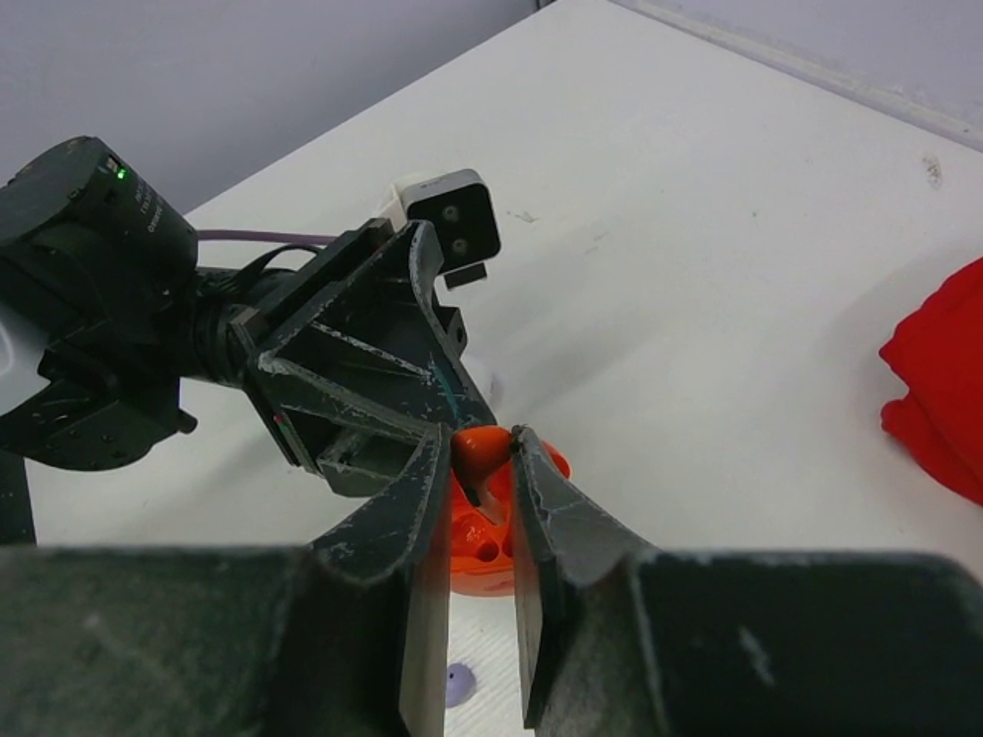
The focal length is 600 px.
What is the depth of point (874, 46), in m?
0.447
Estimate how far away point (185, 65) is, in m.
0.567
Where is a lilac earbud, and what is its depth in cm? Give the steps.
Location: (463, 682)
Opposite edges: (460, 664), (460, 703)
Size in pixels = 703 − 664 = 39 px
True size ≈ 1.8 cm
Depth = focal length × true size / size in pixels = 600 × 1.8 / 39 = 27.7 cm
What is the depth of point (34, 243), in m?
0.206
